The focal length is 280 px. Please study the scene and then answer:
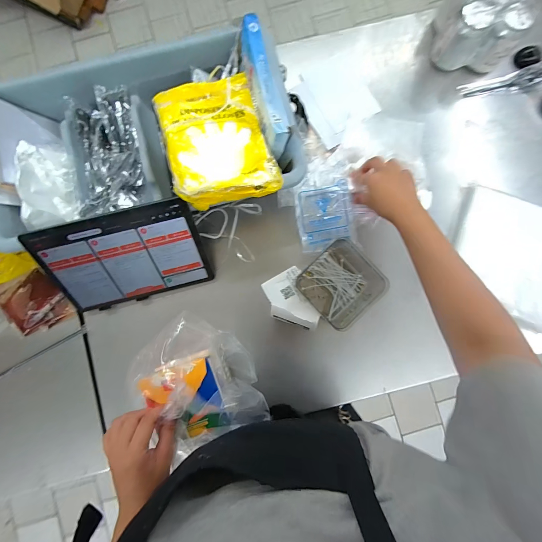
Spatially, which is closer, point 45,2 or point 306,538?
point 306,538

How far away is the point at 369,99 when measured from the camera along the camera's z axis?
546 mm

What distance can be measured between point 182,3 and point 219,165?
1.67 m

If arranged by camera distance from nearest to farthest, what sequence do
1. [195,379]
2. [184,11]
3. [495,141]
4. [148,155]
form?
[195,379] → [148,155] → [495,141] → [184,11]

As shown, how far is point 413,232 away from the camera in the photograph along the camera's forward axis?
1.338 ft

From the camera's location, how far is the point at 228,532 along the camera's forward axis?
0.19 metres

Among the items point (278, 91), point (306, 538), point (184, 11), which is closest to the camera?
point (306, 538)

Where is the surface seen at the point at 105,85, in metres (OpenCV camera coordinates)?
(-0.298, -0.333, 0.503)

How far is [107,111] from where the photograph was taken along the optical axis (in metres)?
0.50

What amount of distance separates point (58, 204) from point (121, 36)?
1672mm

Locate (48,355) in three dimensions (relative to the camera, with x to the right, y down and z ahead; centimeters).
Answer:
(-52.2, 20.0, 65.7)

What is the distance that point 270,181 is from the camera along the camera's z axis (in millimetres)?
408

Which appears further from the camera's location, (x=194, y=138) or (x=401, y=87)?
(x=401, y=87)

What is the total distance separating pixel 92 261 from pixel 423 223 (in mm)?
516

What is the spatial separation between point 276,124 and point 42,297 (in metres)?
0.50

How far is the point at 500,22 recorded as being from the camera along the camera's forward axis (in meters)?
0.47

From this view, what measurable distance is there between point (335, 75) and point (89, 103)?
1.549 feet

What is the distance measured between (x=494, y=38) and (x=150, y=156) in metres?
0.64

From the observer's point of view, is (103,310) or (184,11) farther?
(184,11)

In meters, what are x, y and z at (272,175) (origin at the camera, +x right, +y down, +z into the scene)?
(0.002, -0.142, 0.418)

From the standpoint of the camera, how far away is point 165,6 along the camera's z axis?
1.46 m

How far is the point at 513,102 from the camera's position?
0.55 meters

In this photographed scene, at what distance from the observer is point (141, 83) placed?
0.52 metres
